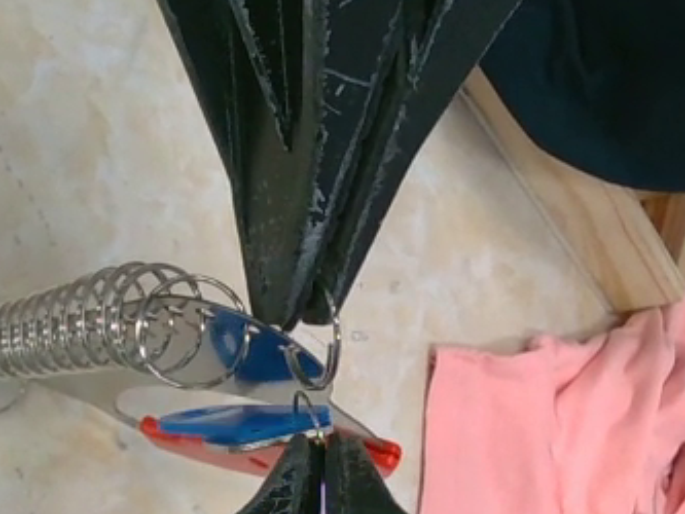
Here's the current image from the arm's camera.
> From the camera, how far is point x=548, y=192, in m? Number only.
0.494
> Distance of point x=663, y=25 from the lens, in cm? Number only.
38.7
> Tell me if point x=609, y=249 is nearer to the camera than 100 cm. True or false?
true
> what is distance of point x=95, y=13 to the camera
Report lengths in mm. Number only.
315
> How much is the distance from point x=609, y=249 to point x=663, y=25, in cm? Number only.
15.9
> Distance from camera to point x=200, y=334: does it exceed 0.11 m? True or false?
true
